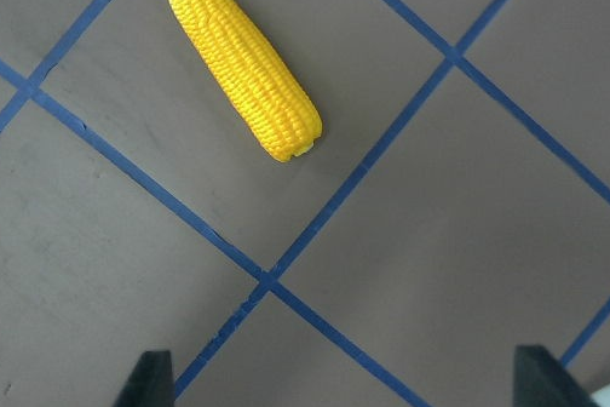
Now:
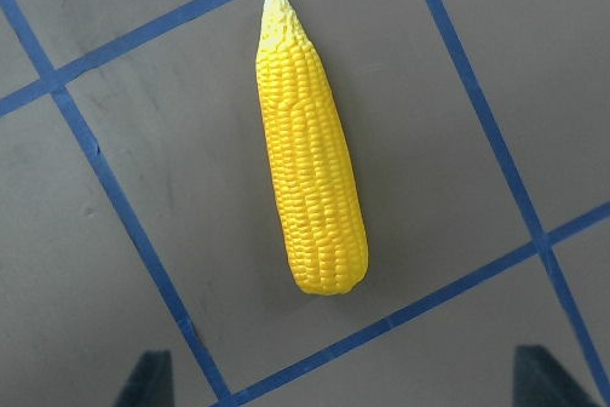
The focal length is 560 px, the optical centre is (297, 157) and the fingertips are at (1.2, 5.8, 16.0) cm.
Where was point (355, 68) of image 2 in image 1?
out of view
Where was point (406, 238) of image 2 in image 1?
[347, 95]
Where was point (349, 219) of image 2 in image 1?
[288, 87]
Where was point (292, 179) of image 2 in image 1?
[232, 75]
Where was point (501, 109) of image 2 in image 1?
out of view
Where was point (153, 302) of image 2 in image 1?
[175, 225]
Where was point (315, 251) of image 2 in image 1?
[272, 121]
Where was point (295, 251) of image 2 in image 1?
[259, 129]
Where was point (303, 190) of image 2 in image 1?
[243, 79]
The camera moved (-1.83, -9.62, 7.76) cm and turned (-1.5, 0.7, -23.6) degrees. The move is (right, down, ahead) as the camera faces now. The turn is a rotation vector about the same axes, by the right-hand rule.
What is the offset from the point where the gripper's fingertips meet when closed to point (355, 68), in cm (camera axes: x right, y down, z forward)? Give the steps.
Match in image 1: out of view, so can't triangulate
Depth by eye: about 36.1 cm
Right of the camera = (x - centre x) * depth / focal length = (355 - 297) * 36.1 / 560 = 3.7 cm
Down from the camera = (y - centre y) * depth / focal length = (68 - 157) * 36.1 / 560 = -5.7 cm
From the fingertips = (right, down, depth) - fingertips = (3.7, -5.7, 36.1) - (1.2, 5.8, 16.0) = (2.5, -11.5, 20.1) cm
Would the fingertips close on that exact spot? no
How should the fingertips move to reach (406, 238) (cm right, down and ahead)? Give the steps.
Match in image 1: (347, 95)
Lens distortion: small
With the camera's turn undone = (347, 95) rotated by (1.5, -0.7, 23.6) degrees = (364, 105)
Parallax in y = 105 - 238 = -133 px
Pixels from centre = 105 - 157 = -52 px
Depth = (focal length * move down - pixels from centre * move ahead) / parallax = (560 * (-9.62) - (-52) * 7.76) / (-133) = (-5387.2 - (-403.52)) / (-133) = -4983.68 / (-133) = 37.5 cm
Right of the camera = (x - centre x) * depth / focal length = (406 - 297) * 37.5 / 560 = 7.3 cm
Down from the camera = (y - centre y) * depth / focal length = (238 - 157) * 37.5 / 560 = 5.4 cm
From the fingertips = (right, down, depth) - fingertips = (7.3, 5.4, 37.5) - (1.2, 5.8, 16.0) = (6.1, -0.4, 21.5) cm
Would the fingertips close on that exact spot? no
